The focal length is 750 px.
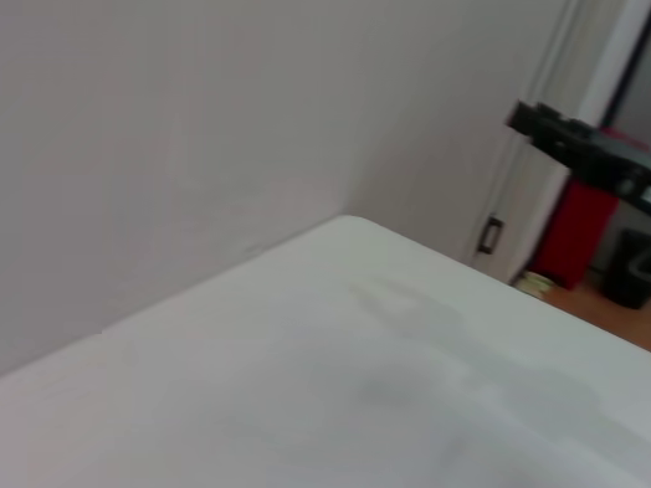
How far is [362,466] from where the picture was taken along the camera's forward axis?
1.452ft

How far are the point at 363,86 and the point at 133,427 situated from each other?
395mm

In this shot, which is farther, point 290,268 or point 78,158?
point 290,268

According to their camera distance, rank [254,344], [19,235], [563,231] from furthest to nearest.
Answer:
[563,231] → [254,344] → [19,235]

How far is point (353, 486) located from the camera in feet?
1.398

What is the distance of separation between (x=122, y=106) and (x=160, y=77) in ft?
0.103

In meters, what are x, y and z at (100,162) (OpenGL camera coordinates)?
(-0.125, 0.045, -0.421)

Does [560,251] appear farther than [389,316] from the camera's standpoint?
Yes

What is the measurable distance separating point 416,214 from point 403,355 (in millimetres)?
503

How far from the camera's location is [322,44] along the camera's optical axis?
1.939 ft

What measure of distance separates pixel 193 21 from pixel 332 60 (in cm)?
19.7

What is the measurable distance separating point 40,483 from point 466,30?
707 mm

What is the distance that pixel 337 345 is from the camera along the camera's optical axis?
55.7cm

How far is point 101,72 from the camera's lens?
392mm

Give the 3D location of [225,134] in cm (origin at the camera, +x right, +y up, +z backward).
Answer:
(-6.9, 7.6, -52.3)

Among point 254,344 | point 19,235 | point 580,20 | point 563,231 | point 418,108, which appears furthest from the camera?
point 563,231

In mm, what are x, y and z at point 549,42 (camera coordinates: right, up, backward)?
(390, 351, -1320)

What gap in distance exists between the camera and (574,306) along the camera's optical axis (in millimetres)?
2587

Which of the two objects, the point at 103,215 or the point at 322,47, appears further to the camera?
the point at 322,47

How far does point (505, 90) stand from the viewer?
1.188m

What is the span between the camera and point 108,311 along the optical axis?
0.490 meters

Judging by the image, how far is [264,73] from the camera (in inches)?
20.99

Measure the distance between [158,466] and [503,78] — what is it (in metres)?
0.912
